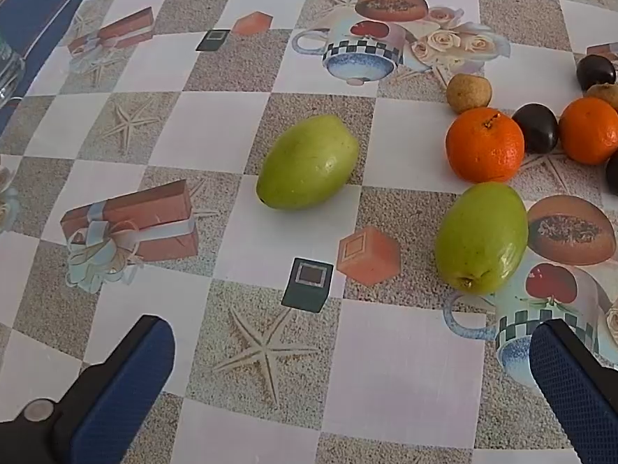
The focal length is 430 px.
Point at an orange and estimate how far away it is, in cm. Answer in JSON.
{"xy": [482, 140], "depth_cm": 19.4}
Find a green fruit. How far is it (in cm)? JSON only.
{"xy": [482, 235], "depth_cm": 16.7}
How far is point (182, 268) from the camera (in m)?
0.208
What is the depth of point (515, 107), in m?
0.241
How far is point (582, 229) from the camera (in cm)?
19.9
